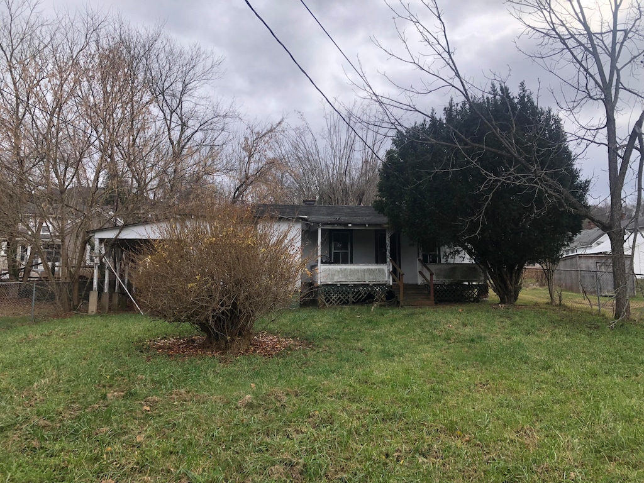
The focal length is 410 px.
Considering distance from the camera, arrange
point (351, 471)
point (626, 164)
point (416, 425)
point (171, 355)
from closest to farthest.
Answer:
1. point (351, 471)
2. point (416, 425)
3. point (171, 355)
4. point (626, 164)

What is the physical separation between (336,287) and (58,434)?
11049mm

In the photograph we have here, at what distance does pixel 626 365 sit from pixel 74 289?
14.8 metres

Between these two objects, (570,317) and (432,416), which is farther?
(570,317)

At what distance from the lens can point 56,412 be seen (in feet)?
14.1

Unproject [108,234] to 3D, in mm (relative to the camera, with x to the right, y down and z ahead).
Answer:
(-6839, -232, 13125)

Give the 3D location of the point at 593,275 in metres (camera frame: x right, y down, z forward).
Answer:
(12.77, 1.58, 19.28)

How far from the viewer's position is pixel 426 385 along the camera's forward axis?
17.4 feet

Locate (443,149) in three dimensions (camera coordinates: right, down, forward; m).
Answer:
(3.81, -2.88, 12.88)

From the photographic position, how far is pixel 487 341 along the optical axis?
26.1ft

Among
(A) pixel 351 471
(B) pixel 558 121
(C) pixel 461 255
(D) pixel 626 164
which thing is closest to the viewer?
(A) pixel 351 471

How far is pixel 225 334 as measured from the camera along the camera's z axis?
726 cm

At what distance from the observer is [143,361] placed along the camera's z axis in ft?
21.3

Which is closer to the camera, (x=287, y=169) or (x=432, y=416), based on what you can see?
(x=432, y=416)

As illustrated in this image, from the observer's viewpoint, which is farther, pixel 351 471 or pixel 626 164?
pixel 626 164

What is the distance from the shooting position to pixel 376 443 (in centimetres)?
374

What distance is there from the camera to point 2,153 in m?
12.1

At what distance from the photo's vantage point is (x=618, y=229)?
9.47 meters

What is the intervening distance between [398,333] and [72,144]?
11437 millimetres

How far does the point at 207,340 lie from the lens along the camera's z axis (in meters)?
7.62

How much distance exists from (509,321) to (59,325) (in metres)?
11.5

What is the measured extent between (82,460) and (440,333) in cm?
707

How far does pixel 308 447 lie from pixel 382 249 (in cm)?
1363
